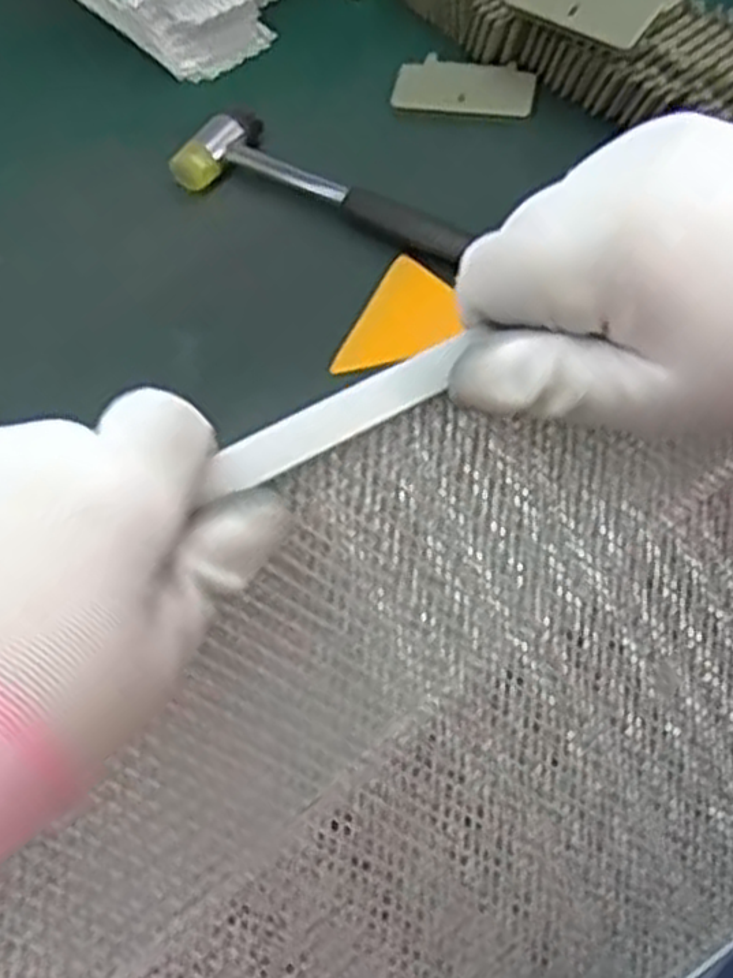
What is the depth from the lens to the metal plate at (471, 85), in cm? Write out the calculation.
Edge pixels: (395, 80), (536, 92)
Real size across the view ~ 8.8 cm
Apparent size = sqrt((536 - 395)**2 + (92 - 80)**2) = 142 px
Focal length ~ 1010 px
Depth = focal length * real size / apparent size = 1010 * 8.8 / 142 = 62.6 cm
